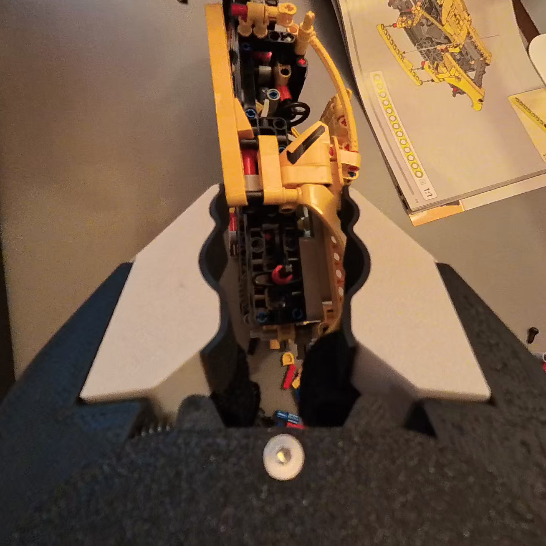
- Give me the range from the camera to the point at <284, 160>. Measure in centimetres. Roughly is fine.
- 14 cm
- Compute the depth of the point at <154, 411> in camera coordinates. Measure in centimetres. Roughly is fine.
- 7 cm
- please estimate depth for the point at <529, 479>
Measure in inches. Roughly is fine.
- 2 in
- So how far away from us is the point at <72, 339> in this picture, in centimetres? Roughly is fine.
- 8 cm
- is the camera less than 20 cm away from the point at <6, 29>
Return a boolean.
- false
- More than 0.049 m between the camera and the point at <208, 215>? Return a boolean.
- true
